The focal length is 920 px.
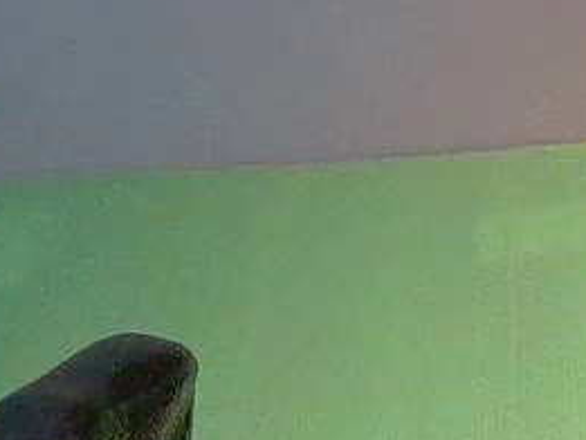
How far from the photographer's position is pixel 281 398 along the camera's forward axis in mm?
388

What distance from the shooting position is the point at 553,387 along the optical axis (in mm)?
362

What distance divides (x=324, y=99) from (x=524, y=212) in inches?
5.03

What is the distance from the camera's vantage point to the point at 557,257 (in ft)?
1.402

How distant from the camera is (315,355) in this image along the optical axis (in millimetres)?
406

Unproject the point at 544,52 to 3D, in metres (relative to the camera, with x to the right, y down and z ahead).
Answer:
(0.132, -0.087, 0.474)

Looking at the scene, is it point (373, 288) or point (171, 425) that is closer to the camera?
point (171, 425)

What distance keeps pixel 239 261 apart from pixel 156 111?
0.369 ft

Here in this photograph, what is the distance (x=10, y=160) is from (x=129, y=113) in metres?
0.087

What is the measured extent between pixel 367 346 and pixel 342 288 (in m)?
0.044

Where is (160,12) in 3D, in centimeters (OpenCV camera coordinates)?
(-6.6, -10.6, 49.7)

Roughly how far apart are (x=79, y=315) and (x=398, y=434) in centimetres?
18.3

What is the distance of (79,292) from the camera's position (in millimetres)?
479

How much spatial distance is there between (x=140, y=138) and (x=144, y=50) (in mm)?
56

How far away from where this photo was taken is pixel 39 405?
0.081 m

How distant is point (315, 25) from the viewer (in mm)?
486

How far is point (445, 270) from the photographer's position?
1.428 feet

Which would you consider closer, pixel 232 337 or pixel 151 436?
pixel 151 436

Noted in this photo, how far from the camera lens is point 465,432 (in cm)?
35.2

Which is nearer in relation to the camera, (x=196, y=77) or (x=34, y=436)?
(x=34, y=436)

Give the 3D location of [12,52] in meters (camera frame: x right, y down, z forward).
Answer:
(-0.149, -0.089, 0.527)

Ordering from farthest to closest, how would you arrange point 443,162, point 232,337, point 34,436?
1. point 443,162
2. point 232,337
3. point 34,436

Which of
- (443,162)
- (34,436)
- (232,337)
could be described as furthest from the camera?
(443,162)
